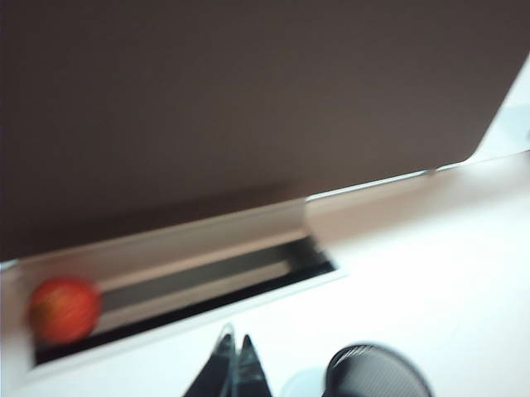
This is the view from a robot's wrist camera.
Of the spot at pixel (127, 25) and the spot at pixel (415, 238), the spot at pixel (127, 25) is higher.
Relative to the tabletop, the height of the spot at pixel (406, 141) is ten centimetres.
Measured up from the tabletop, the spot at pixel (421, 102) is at eighteen centimetres.
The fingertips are thirty-one centimetres off the tabletop.
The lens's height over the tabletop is forty centimetres.
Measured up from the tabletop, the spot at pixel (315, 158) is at ten centimetres.
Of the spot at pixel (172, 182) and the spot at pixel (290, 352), the spot at pixel (290, 352) is lower.
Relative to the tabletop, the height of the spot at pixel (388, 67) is twenty-four centimetres.
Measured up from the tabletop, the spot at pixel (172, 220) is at five centimetres.
